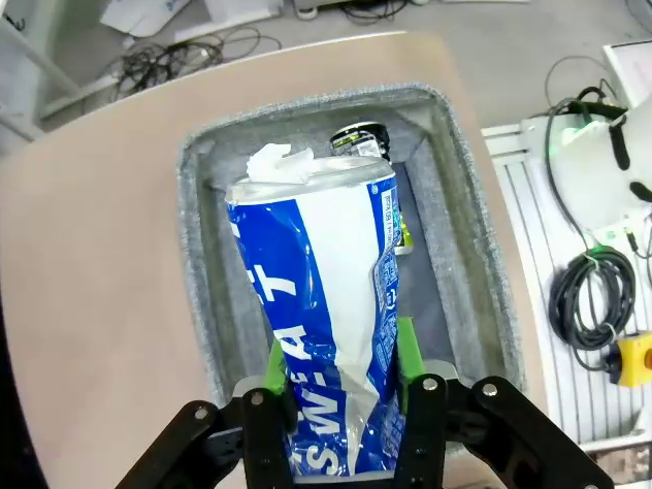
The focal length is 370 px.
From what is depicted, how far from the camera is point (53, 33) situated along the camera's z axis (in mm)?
1393

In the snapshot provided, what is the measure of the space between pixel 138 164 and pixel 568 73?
1741mm

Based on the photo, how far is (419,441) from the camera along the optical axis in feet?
0.263

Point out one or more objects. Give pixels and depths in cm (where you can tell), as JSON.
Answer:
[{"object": "pale grey floor", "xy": [178, 23], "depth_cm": 137.3}, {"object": "red button", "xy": [651, 359]}]

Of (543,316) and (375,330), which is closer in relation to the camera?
(375,330)

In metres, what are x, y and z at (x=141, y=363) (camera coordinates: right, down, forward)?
(-0.183, 0.118, 0.327)

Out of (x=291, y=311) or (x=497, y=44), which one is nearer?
(x=291, y=311)

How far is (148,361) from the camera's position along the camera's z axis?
1.075ft

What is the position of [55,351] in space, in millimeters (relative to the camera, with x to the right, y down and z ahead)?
(-303, 118, 329)

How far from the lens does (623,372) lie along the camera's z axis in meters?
0.397

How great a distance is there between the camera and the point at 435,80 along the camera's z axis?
36.9cm

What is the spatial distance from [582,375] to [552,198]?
26.5 centimetres

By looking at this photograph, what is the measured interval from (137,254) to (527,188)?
0.507 metres

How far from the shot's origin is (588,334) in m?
0.432

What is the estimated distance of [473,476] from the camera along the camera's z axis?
303mm

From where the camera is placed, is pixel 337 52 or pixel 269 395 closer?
pixel 269 395

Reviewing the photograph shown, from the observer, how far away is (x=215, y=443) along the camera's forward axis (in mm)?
92

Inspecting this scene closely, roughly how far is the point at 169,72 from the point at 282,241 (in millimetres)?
1564
